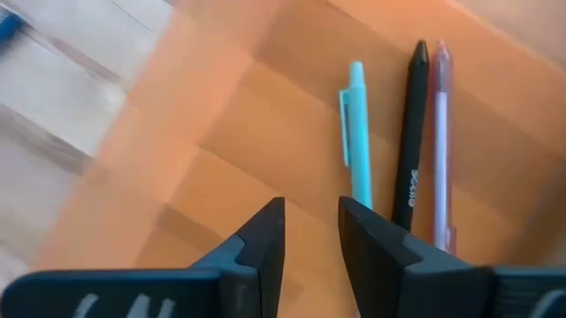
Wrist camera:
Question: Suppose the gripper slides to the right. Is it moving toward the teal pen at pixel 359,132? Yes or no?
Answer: Yes

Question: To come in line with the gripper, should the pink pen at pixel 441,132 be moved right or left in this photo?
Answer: left

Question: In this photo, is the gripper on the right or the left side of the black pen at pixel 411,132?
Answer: left

